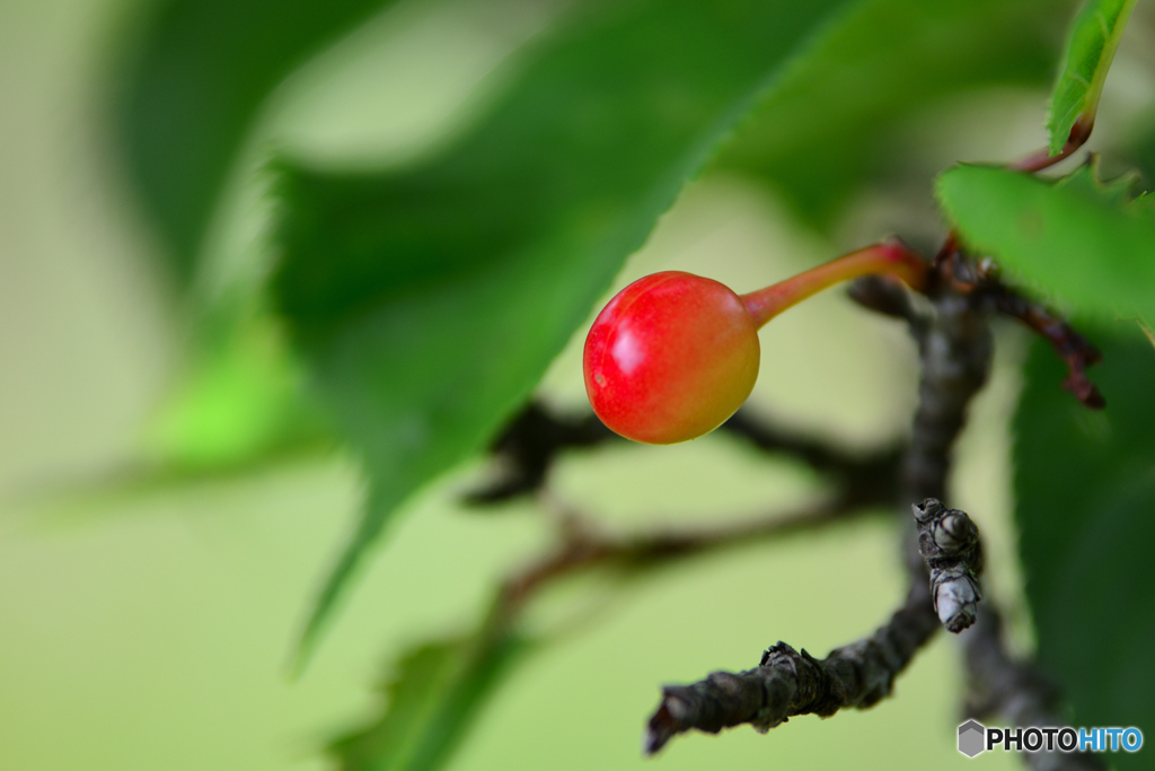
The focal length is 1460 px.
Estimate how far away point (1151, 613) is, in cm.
11.6
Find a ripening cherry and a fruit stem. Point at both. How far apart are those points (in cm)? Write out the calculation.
Ripening cherry: at (702, 343), depth ≈ 8.3 cm
Fruit stem: at (838, 273), depth ≈ 8.8 cm
Difference in the image plane ≈ 1.0 cm
Depth difference = 8.8 - 8.3 = 0.5 cm
Total distance = √(difference in the image plane² + depth difference²) = √(1.0² + 0.5²) = 1.1 cm
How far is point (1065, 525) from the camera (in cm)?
12.0
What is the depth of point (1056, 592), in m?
0.118
